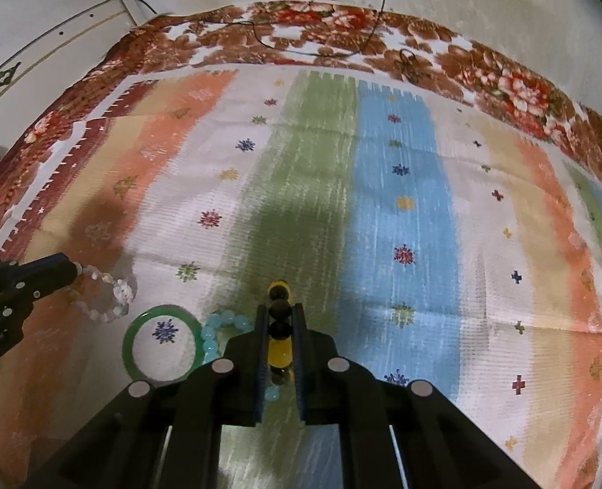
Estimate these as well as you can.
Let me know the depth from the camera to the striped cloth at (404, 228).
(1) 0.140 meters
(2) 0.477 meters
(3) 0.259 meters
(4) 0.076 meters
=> 3
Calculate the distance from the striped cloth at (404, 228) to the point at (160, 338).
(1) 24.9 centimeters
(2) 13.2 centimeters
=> 1
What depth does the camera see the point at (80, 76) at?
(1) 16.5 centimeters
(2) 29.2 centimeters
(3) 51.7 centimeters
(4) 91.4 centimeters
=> 3
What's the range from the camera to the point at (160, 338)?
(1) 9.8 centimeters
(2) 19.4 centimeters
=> 2
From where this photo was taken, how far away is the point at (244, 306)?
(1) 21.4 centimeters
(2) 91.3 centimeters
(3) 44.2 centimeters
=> 1
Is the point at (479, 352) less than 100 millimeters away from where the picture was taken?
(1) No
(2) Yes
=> 1
